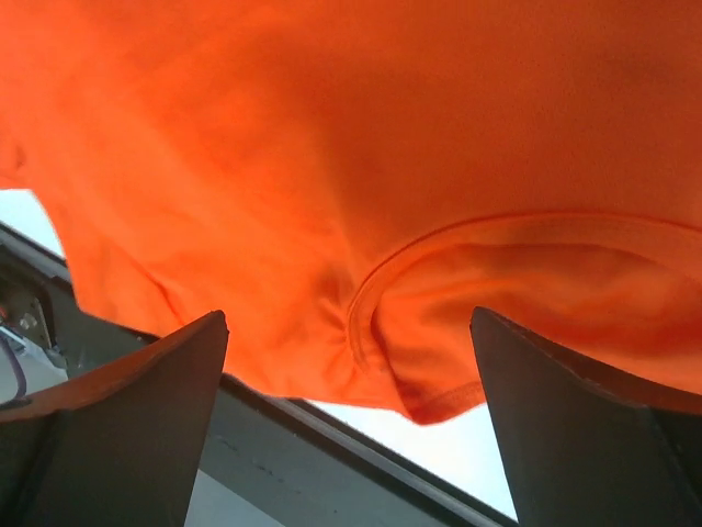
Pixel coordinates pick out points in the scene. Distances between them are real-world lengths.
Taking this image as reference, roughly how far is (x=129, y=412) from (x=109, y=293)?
250 mm

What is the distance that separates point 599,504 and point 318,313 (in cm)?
15.2

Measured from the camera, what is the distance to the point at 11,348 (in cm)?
43.4

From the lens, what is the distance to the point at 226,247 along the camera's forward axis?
21.3cm

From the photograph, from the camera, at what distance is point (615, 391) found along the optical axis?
76 mm

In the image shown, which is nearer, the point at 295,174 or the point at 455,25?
the point at 455,25

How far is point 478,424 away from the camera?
220 mm

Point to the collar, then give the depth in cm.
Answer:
[483,232], 15.5 cm

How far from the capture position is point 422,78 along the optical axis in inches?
5.63

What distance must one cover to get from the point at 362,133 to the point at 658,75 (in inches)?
3.59

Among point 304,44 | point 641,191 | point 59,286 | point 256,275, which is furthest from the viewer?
point 59,286

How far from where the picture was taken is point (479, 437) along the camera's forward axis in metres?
0.224

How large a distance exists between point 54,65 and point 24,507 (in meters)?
0.213

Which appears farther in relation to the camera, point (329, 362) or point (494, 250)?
point (329, 362)

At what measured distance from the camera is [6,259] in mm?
355

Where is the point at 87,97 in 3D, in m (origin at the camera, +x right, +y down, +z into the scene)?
(-0.125, -0.081, 0.200)

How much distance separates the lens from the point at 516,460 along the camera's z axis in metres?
0.112

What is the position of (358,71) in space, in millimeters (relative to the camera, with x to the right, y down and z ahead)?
(2, -70, 151)
